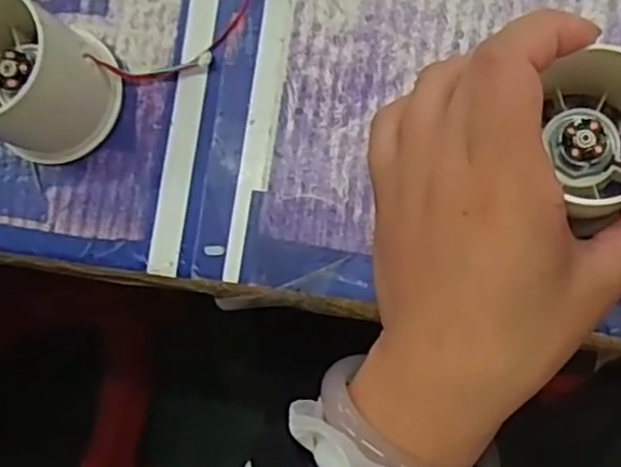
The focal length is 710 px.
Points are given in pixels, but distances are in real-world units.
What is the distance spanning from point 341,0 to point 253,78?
47mm

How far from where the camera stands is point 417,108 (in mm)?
242

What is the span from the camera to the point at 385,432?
0.23 m

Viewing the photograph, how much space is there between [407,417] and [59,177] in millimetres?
176

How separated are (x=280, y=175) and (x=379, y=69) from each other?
0.06m

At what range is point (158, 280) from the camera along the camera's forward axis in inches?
11.58

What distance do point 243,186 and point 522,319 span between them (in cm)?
12.8

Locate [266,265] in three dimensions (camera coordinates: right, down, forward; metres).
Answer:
(-0.016, 0.013, 0.283)

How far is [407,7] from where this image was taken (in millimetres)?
282

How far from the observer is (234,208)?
0.946ft

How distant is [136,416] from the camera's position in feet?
3.31

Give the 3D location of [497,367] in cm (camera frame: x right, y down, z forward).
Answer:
(5.8, 4.1, 21.2)

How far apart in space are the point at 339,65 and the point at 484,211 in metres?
0.11

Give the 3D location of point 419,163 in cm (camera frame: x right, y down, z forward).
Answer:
(3.6, -2.3, 23.3)

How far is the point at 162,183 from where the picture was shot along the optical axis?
0.970 feet

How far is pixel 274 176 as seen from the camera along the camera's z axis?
0.946 ft

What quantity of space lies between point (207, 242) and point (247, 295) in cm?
2.6

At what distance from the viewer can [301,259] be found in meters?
0.28
